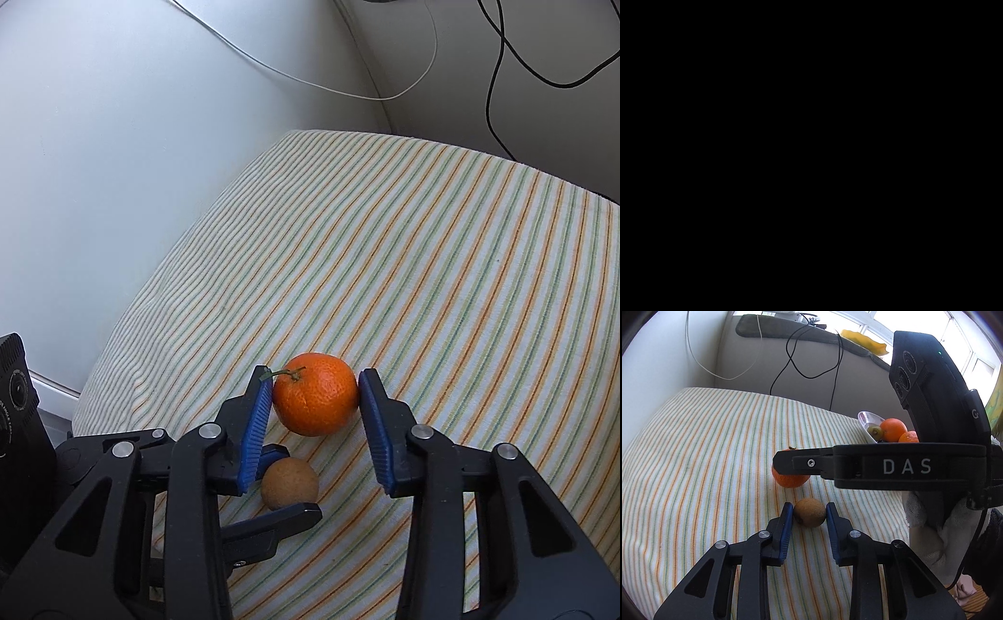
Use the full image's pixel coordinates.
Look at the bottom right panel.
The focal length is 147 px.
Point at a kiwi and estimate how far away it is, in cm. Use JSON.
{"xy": [809, 515], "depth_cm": 11.4}
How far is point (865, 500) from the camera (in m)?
0.173
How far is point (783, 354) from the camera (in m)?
0.332
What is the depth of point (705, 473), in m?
0.119
